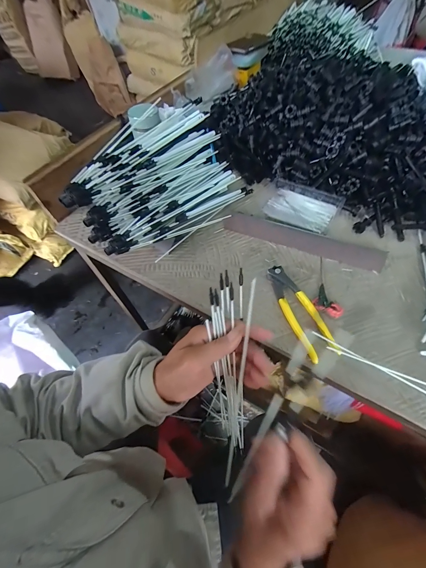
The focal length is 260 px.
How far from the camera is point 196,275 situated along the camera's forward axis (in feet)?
1.510

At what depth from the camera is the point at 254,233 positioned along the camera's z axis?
50.4 cm

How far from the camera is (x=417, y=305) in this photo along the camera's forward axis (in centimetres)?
40.3

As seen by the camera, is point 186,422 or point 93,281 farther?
point 93,281

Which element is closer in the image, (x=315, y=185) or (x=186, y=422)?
(x=315, y=185)

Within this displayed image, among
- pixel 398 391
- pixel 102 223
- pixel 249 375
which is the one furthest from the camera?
pixel 102 223

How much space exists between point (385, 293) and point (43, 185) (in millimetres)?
626

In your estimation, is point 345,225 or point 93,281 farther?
point 93,281

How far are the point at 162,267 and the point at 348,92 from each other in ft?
1.788

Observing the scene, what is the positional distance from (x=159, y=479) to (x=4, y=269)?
1617 millimetres

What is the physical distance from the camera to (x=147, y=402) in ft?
0.919

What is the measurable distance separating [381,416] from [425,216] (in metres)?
0.535

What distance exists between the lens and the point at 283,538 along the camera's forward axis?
0.622ft

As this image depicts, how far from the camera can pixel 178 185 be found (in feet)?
1.560

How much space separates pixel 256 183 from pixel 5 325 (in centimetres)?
75.1

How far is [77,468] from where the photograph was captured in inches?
9.24

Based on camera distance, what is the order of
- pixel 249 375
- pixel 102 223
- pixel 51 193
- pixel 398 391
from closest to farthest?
pixel 249 375
pixel 398 391
pixel 102 223
pixel 51 193

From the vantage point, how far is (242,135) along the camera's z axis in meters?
0.620

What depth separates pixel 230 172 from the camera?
0.540 meters

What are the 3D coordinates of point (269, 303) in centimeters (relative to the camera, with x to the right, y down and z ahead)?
(9.0, 3.1, 41.6)

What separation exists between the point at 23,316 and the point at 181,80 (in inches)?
30.32

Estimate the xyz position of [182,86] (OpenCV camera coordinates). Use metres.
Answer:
(-0.081, -0.520, 0.691)

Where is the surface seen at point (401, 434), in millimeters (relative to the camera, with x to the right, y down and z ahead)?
(660, 525, 918)
